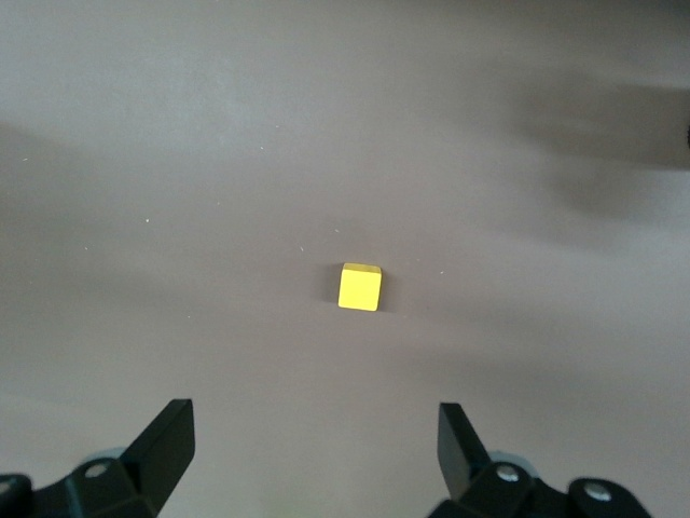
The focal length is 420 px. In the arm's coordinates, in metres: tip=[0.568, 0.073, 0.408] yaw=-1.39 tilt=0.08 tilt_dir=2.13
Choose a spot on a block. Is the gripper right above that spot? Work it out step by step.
Block: at (359, 287)
Going straight down, the gripper lands at: (358, 260)
Gap right in the image ~ 0.002 m
Gap up in the image ~ -0.028 m
Image right, in the arm's axes = (cos(yaw), sin(yaw)) = (cos(-1.39), sin(-1.39)) = (0.180, -0.984)
Image up, in the arm's axes = (-sin(yaw), cos(yaw)) = (0.984, 0.180)
Move = gap right * image right + gap up * image up = 0.002 * (0.180, -0.984) + (-0.028) * (0.984, 0.180) = (-0.027, -0.007) m
New position = tip + move = (0.568, 0.073) + (-0.027, -0.007) = (0.541, 0.066) m
Length of the move = sqrt((-0.027)**2 + (-0.007)**2) = 0.028 m
Lined up (within 0.02 m)? 0.028 >= 0.02, so no
